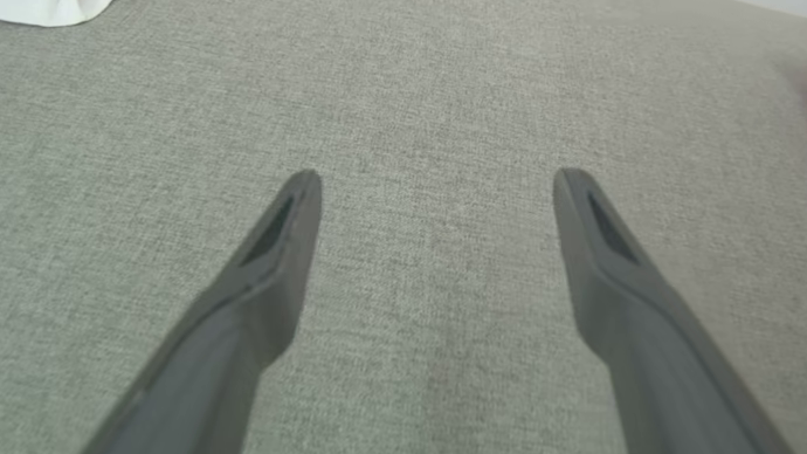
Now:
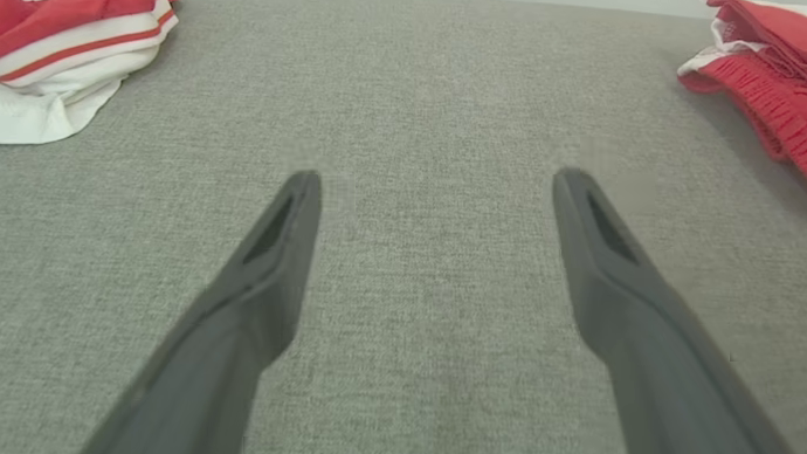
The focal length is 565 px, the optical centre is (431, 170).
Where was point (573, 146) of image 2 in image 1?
[607, 111]
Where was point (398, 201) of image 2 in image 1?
[416, 140]
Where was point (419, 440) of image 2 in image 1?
[407, 389]
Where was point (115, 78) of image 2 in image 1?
out of view
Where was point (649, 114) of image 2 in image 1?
[692, 90]
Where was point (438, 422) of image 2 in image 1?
[429, 374]
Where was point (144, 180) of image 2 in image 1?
[151, 80]
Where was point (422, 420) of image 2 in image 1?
[413, 369]
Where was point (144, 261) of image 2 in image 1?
[140, 162]
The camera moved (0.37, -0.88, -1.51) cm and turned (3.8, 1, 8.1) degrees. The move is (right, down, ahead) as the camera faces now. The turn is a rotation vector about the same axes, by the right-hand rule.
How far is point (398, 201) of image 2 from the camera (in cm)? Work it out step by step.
Same point in image 1: (416, 140)
Lens distortion: small
Corrected for the turn = (416, 140) rotated by (-3.8, -1, -8.1) degrees = (405, 180)
Disparity in y = 180 - 201 = -21 px
Pixels from centre = 180 - 170 = 10 px
Depth = (focal length * move down - pixels from centre * move ahead) / disparity = (565 * (-0.88) - 10 * (-1.51)) / (-21) = (-497.2 - (-15.1)) / (-21) = -482.1 / (-21) = 23.0 cm
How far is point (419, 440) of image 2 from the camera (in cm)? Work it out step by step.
Same point in image 1: (407, 389)
Lens distortion: small
Corrected for the turn = (407, 389) rotated by (-3.8, -1, -8.1) degrees = (431, 435)
Disparity in x = 431 - 419 = 12 px
Pixels from centre = 431 - 431 = 0 px
Depth = (focal length * move right - pixels from centre * move ahead) / disparity = (565 * 0.37 - 0 * (-1.51)) / 12 = (209.05 - 0) / 12 = 209.05 / 12 = 17.4 cm
